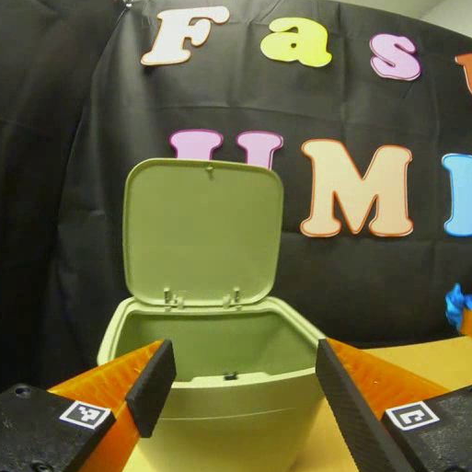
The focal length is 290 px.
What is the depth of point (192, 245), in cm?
31.6
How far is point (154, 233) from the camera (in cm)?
30.0
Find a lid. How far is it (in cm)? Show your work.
Pixel: (204, 205)
Endpoints: (124, 229), (279, 237)
Size in the image = √((279 − 124)² + (237 − 229)²) = 155 px
Real size ≈ 17.8 cm
Distance = focal length × real size ÷ size in the image = 290 × 17.8 ÷ 155 = 33.3 cm
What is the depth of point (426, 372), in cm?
46.1
